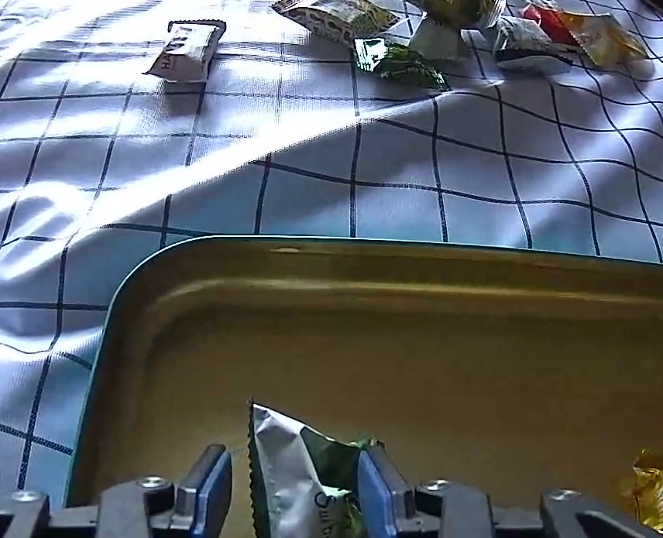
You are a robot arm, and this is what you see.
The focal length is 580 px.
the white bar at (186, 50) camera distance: 303 mm
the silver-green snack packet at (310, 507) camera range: 127 mm
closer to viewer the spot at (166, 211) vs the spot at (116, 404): the spot at (116, 404)
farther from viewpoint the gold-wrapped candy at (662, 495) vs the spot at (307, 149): the spot at (307, 149)
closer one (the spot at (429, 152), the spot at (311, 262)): the spot at (311, 262)
